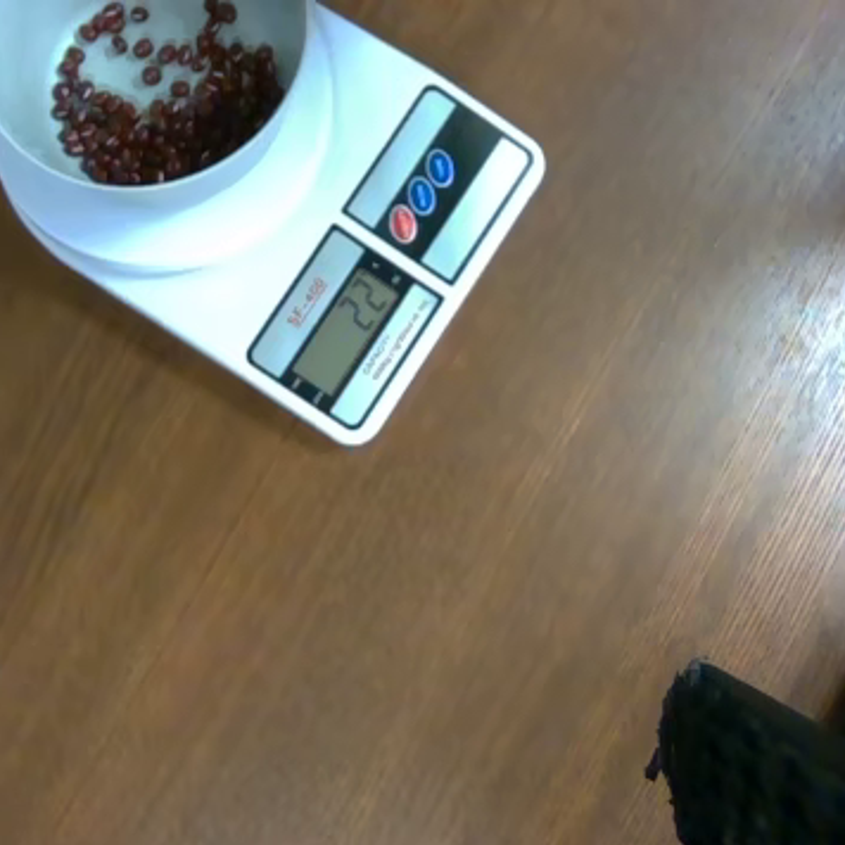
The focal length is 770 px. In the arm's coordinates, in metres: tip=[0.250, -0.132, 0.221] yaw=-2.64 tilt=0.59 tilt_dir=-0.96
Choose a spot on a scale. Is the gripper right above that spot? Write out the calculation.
Scale: at (307, 274)
Where the gripper would land: (350, 578)
Error right in the image ≈ -0.019 m
Error up in the image ≈ 0.124 m
Image right, in the arm's axes = (cos(yaw), sin(yaw)) = (cos(-2.64), sin(-2.64)) = (-0.877, -0.481)
Image up, in the arm's axes = (-sin(yaw), cos(yaw)) = (0.481, -0.877)
Move = error right × image right + error up × image up = -0.019 × (-0.877, -0.481) + 0.124 × (0.481, -0.877) = (0.076, -0.100) m
Target = tip + move = (0.250, -0.132) + (0.076, -0.100) = (0.326, -0.232) m
Length of the move = √(0.076² + (-0.100)²) = 0.126 m
Lined up (within 0.02 m)? 0.126 ≥ 0.02, so no
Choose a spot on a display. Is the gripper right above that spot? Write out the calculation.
Display: at (366, 300)
Where the gripper would land: (350, 578)
Error right in the image ≈ 0.006 m
Error up in the image ≈ 0.114 m
Image right, in the arm's axes = (cos(yaw), sin(yaw)) = (cos(-2.64), sin(-2.64)) = (-0.877, -0.481)
Image up, in the arm's axes = (-sin(yaw), cos(yaw)) = (0.481, -0.877)
Move = error right × image right + error up × image up = 0.006 × (-0.877, -0.481) + 0.114 × (0.481, -0.877) = (0.050, -0.103) m
Target = tip + move = (0.250, -0.132) + (0.050, -0.103) = (0.300, -0.235) m
Length of the move = √(0.050² + (-0.103)²) = 0.114 m
Lined up (within 0.02 m)? 0.114 ≥ 0.02, so no
